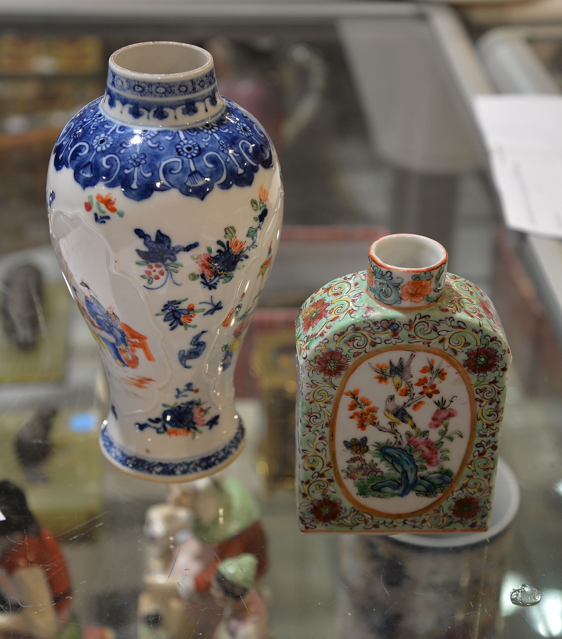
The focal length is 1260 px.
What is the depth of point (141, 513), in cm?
62.2
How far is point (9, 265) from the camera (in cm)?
79.5
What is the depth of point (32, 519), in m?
0.61
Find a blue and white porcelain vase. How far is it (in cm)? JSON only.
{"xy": [165, 253], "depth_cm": 54.5}
